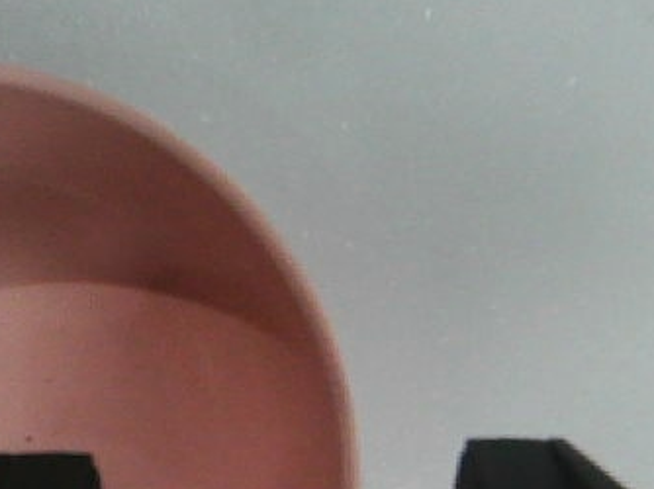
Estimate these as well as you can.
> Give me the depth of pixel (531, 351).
About 21.4 centimetres
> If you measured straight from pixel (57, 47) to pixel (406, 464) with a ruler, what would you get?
About 12.1 centimetres
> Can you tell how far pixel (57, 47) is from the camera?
About 21.4 centimetres
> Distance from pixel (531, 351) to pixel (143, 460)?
About 8.7 centimetres
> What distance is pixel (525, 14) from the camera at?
About 21.3 centimetres
